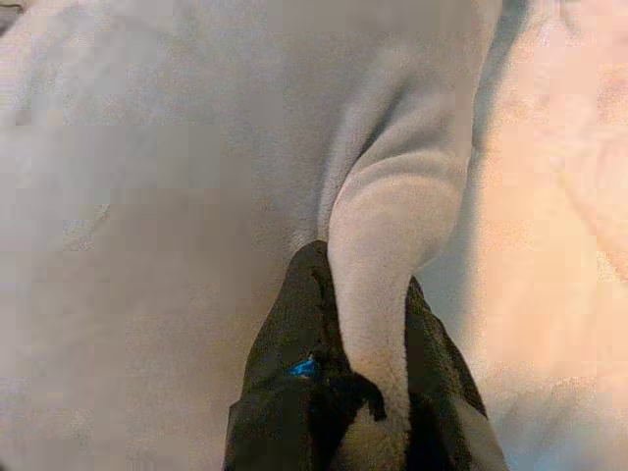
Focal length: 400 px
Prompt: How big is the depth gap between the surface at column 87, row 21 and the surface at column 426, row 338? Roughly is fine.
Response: about 42 mm

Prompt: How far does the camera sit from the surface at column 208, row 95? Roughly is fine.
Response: about 100 mm

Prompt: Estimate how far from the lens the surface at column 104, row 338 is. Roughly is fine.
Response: about 100 mm

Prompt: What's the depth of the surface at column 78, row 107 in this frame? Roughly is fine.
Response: about 102 mm

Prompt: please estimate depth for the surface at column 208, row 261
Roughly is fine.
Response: about 99 mm

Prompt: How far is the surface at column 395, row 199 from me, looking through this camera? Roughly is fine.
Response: about 85 mm

